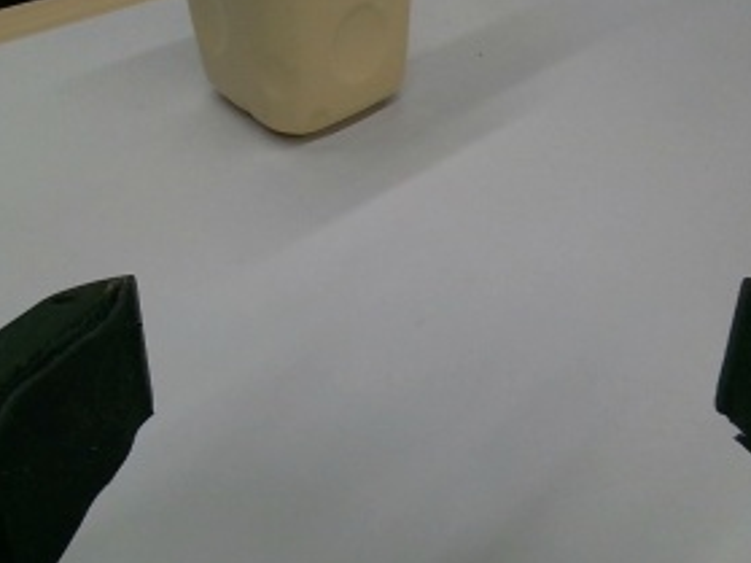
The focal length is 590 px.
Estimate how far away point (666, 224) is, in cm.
24.5
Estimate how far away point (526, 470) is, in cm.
17.2
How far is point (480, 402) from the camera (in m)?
0.186
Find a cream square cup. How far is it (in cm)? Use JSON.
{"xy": [300, 33], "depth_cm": 23.1}
